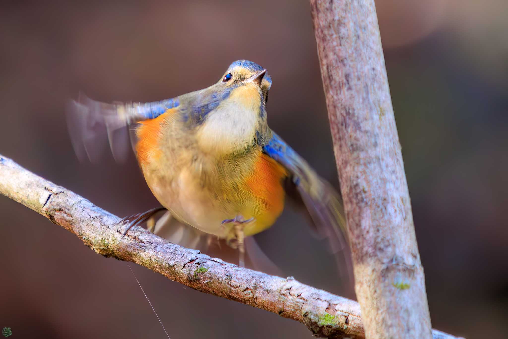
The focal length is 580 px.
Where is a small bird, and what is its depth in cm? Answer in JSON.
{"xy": [216, 157], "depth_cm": 28.6}
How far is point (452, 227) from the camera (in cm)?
42.2
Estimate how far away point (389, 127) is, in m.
0.217
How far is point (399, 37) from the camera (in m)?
0.426
